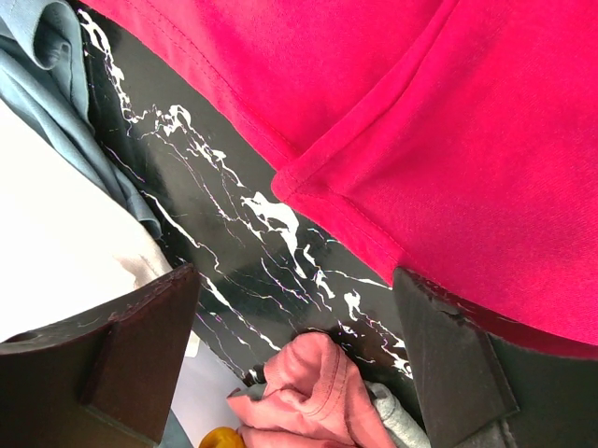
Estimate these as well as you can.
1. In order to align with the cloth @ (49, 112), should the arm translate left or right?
Left
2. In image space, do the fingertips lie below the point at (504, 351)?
No
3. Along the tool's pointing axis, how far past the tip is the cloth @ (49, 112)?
~13.6 centimetres
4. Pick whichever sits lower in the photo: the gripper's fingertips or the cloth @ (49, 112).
The gripper's fingertips
